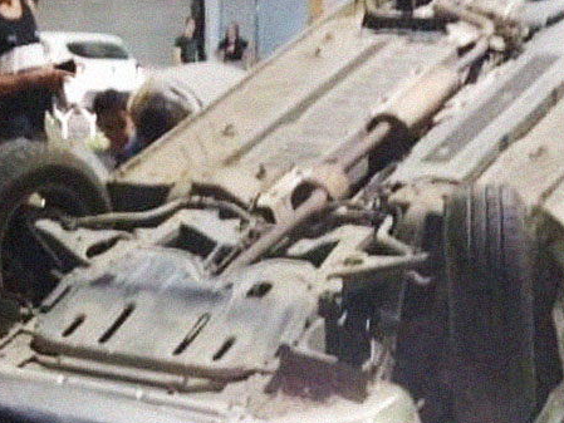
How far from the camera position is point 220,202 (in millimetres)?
4010

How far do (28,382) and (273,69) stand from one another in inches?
76.5

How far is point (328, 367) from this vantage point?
307 cm

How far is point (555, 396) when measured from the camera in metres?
3.48

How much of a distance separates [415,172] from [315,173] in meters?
0.30

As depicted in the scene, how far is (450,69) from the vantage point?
4497 millimetres

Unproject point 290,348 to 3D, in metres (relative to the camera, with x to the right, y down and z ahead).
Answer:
(0.02, 0.33, 3.12)

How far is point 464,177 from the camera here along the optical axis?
12.7 ft

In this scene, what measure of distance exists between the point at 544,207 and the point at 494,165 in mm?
443

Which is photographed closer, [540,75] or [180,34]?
[540,75]

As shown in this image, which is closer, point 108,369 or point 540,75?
point 108,369

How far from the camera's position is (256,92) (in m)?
4.76

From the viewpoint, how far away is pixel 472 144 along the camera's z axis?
4031mm

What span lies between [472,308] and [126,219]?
1.28 meters

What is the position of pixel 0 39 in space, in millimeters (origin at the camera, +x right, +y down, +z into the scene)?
(-1170, -717, 5239)

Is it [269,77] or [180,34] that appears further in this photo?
[180,34]

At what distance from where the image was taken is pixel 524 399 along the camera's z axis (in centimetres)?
323

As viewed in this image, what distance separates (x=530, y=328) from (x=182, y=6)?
17488mm

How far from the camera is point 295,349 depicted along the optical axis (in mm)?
3119

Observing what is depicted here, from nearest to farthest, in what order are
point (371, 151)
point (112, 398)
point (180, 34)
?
point (112, 398) < point (371, 151) < point (180, 34)

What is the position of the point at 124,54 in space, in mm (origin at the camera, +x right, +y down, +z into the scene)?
(-2170, -2169, 17520)

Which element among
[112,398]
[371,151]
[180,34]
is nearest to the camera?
[112,398]

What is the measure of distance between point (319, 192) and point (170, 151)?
34.7 inches
